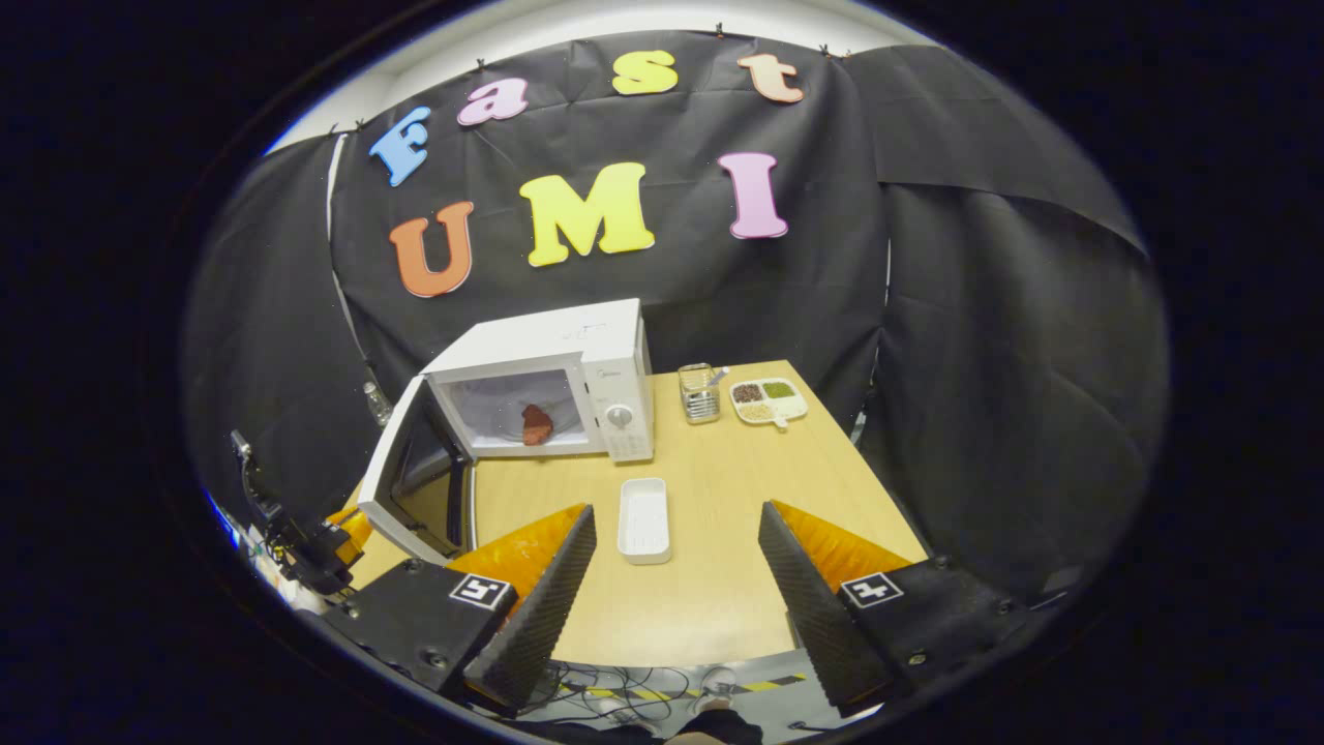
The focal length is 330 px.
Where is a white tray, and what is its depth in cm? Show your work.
Position in the image: (788, 407)
Endpoints: (732, 404), (806, 404)
Apparent size = 806 - 732 = 74 px
Real size ≈ 17.2 cm
Distance = focal length * real size / apparent size = 330 * 17.2 / 74 = 76.7 cm
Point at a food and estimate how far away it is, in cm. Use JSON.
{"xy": [535, 417], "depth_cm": 66.8}
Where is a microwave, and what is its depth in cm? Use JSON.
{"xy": [559, 360], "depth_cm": 50.3}
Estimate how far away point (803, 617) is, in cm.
7.3
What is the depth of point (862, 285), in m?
0.898
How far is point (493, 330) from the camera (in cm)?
66.3
